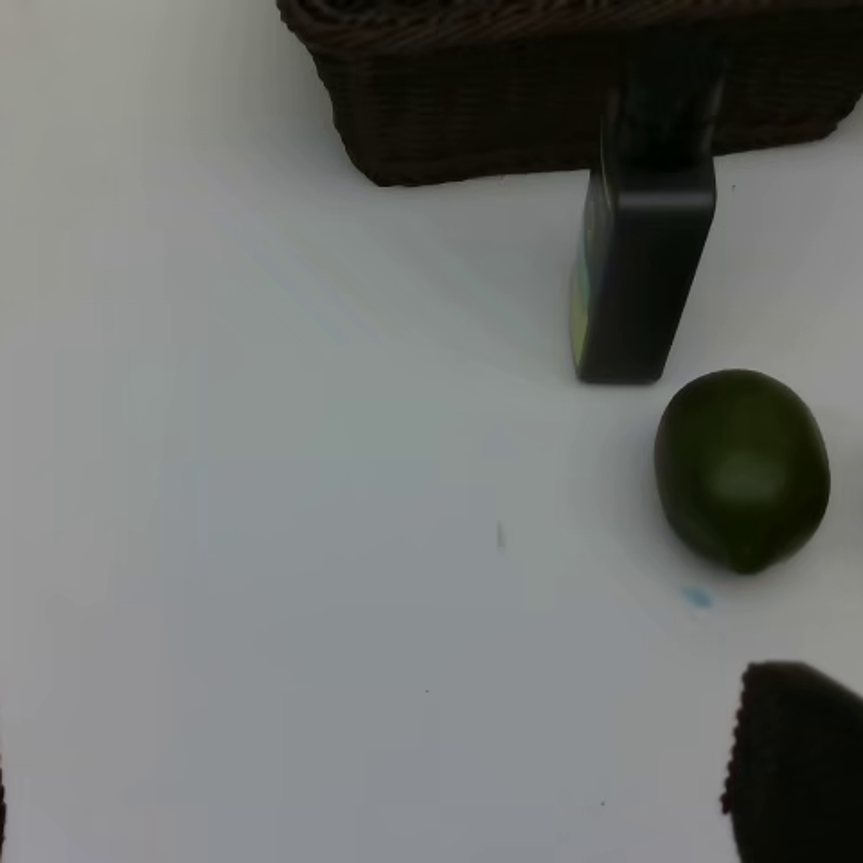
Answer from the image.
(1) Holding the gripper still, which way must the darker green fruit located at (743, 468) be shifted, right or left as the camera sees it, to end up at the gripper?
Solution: left
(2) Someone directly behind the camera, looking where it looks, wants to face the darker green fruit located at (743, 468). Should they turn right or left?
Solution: right
